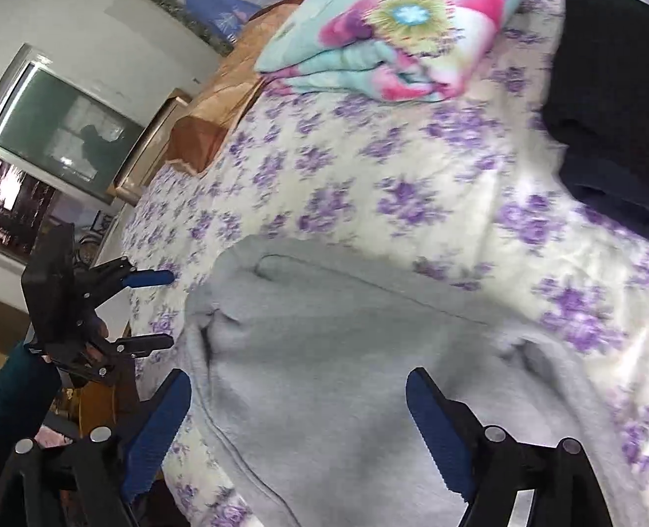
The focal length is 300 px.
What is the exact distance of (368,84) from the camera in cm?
30.4

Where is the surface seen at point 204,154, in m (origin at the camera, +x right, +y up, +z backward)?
(-0.248, 0.237, -0.581)

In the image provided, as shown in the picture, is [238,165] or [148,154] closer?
[238,165]

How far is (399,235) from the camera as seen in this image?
237 mm

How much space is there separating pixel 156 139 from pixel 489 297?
1638mm

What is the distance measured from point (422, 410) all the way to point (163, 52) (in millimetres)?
1759

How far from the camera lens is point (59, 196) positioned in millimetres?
1293

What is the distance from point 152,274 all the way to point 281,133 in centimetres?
28.1

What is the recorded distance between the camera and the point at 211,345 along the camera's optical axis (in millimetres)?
250

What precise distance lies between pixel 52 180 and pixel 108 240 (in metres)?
0.547

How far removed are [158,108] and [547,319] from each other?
1.743m

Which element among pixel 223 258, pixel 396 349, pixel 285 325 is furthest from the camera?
pixel 223 258

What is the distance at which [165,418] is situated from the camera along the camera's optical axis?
81 millimetres

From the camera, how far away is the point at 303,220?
31.8 centimetres

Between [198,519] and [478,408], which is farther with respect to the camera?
[198,519]

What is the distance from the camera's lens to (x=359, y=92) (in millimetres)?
346

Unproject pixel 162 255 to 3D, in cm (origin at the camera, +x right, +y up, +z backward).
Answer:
(-32.0, 2.1, -54.6)

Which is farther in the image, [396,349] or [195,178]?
[195,178]

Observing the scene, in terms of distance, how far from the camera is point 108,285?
266 millimetres

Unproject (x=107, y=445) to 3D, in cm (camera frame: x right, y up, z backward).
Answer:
(-6.0, -5.0, -5.7)

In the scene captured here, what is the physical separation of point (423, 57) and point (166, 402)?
308 mm

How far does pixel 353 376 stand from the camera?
18.2cm

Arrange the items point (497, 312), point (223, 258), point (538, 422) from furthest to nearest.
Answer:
point (223, 258) > point (497, 312) > point (538, 422)
